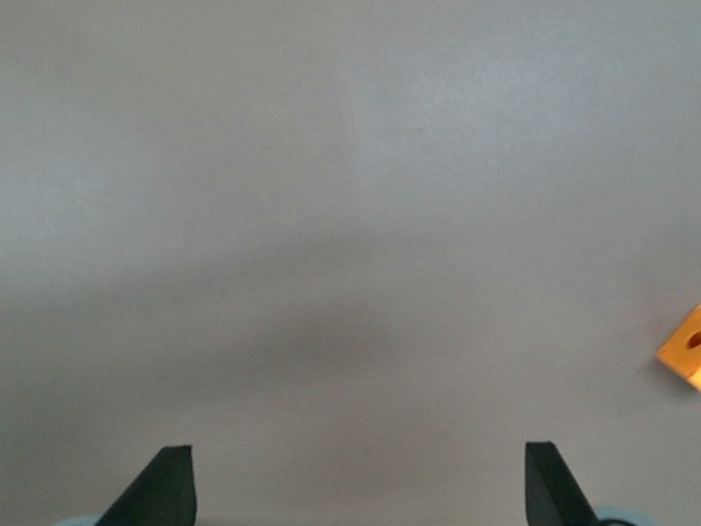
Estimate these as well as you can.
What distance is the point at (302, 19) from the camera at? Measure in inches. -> 21.6in
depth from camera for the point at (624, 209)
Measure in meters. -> 0.551m
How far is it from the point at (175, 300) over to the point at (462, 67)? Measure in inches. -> 15.0in
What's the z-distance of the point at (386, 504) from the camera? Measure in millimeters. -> 633mm
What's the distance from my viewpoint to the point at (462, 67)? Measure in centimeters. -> 54.2cm
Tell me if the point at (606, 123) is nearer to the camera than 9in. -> No
